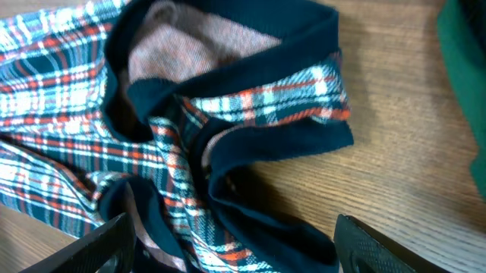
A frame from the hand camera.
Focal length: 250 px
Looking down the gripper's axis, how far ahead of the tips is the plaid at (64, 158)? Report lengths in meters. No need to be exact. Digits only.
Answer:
0.14
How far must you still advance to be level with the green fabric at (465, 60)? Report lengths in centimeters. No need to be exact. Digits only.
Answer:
5
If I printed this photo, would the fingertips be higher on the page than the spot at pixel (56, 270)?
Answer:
yes
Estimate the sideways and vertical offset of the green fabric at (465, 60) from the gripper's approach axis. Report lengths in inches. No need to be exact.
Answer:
4 to the right, 2 up
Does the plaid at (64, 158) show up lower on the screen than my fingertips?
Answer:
no
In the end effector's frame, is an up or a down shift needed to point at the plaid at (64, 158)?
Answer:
down
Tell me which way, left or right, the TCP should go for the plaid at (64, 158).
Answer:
left
